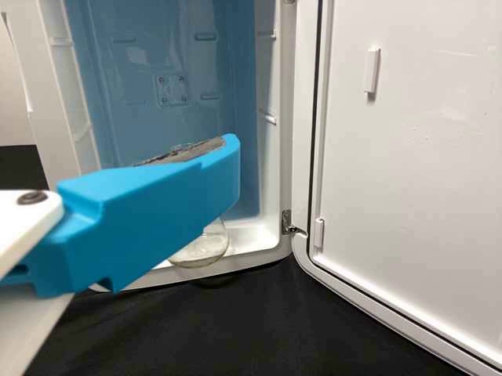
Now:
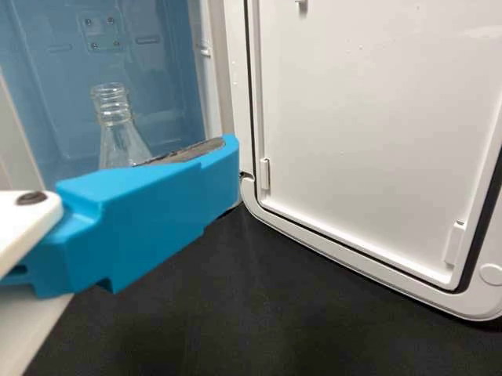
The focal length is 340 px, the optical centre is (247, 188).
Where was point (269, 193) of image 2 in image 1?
[321, 251]
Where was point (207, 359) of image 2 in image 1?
out of view
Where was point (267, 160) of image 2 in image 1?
[322, 221]
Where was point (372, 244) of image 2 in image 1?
[428, 316]
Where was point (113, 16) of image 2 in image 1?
[184, 75]
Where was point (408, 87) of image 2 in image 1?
[473, 179]
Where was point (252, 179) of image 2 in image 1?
[305, 236]
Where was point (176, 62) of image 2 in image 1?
[234, 116]
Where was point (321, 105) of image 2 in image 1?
[383, 181]
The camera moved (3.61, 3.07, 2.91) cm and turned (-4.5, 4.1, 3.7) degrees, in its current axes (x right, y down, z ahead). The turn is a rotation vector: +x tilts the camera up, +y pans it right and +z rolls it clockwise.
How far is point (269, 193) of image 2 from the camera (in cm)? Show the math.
Match in image 1: (321, 251)
Lens distortion: small
Without the rotation = (321, 251) rotated by (4.5, -4.1, -3.7) degrees = (298, 219)
Parallax in x = 298 − 269 = 29 px
Pixels from centre = 298 − 247 = 51 px
Depth = (focal length × move right − pixels from centre × move ahead) ÷ parallax = (340 × 3.61 − 51 × 2.91) ÷ 29 = (1227.4 − 148.41) ÷ 29 = 1078.99 ÷ 29 = 37.2 cm
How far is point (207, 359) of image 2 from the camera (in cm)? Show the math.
Match in image 1: out of view, so can't triangulate
Estimated depth ≈ 25.3 cm
